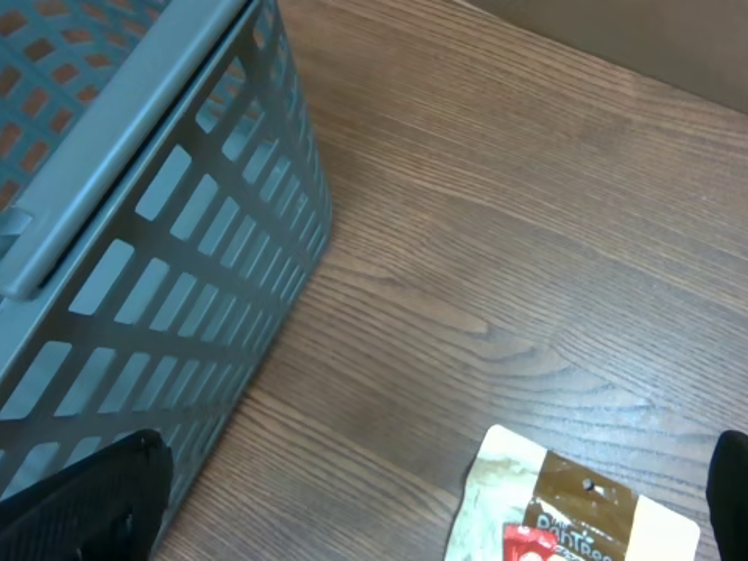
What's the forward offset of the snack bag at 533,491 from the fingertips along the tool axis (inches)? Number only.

7.0

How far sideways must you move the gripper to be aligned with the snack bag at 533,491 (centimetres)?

6.9 right

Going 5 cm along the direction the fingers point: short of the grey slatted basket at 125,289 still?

Yes.

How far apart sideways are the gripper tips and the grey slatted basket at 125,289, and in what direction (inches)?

4.2 left

